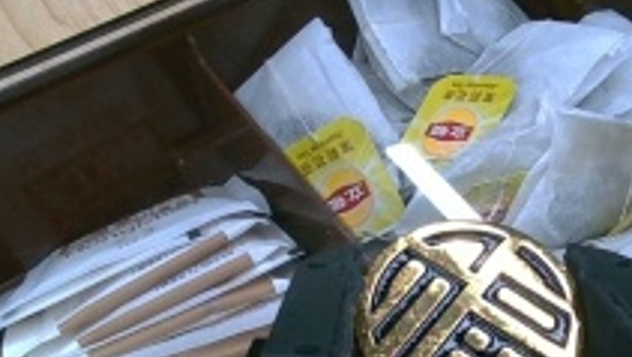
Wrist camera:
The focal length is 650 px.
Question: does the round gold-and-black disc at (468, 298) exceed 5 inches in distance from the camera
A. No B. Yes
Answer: A

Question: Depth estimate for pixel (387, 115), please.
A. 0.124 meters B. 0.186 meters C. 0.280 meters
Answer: B

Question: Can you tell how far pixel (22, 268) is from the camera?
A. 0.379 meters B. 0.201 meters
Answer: B

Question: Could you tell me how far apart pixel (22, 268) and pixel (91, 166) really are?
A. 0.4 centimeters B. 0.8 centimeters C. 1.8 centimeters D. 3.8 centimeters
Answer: D

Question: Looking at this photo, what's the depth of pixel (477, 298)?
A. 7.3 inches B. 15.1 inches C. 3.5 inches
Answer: C

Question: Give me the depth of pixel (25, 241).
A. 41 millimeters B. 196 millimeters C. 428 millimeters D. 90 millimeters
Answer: B

